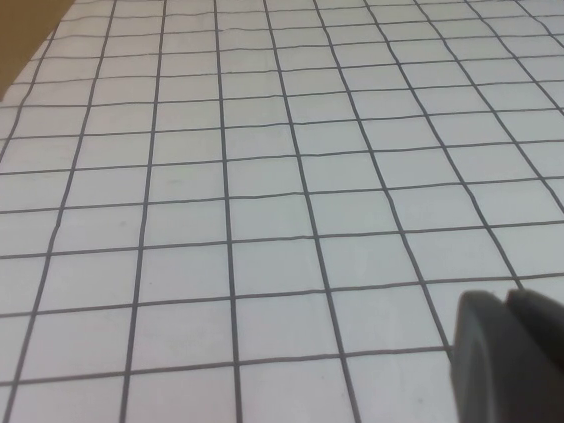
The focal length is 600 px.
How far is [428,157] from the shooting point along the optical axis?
0.39 meters

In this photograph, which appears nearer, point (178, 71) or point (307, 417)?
point (307, 417)

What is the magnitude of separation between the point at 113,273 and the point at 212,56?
25.2 centimetres

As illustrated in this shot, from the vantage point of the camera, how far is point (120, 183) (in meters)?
0.37

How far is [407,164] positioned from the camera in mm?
385

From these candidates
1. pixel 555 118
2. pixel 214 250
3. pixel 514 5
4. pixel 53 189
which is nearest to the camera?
pixel 214 250

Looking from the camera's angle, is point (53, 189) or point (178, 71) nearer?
point (53, 189)

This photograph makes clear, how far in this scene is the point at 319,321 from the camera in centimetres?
28.6

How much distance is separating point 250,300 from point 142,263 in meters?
0.06

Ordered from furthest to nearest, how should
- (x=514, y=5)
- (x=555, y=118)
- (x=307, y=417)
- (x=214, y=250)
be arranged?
(x=514, y=5) → (x=555, y=118) → (x=214, y=250) → (x=307, y=417)

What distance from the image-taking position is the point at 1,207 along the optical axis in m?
0.35

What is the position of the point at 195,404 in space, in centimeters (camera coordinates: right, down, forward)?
(-3.6, 8.1, 25.2)

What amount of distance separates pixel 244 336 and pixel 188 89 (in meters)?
0.24

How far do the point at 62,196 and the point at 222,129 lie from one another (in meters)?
0.12

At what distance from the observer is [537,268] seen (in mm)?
314

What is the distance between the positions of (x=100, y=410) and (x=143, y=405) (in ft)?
0.06

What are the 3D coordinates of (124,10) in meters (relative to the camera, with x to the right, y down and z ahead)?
(-0.150, -0.191, 0.578)

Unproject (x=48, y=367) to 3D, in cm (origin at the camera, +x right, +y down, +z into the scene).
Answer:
(-10.3, 6.9, 26.7)

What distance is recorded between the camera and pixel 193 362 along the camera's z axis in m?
0.27

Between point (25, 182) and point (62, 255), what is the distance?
0.248 feet

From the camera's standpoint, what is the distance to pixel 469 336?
10.8cm

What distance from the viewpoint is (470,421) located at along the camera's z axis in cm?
10.5

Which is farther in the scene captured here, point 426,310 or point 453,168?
point 453,168
